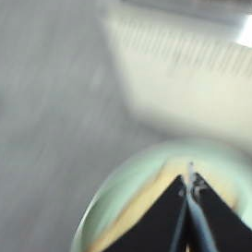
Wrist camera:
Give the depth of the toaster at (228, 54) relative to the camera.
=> 38.2 cm
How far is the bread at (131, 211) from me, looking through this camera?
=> 44.2 cm
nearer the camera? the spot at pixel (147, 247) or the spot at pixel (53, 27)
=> The spot at pixel (147, 247)
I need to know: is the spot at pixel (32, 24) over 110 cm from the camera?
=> No
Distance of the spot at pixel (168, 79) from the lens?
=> 46.2 cm
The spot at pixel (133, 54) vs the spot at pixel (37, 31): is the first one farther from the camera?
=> No
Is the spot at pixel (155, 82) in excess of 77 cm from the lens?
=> No
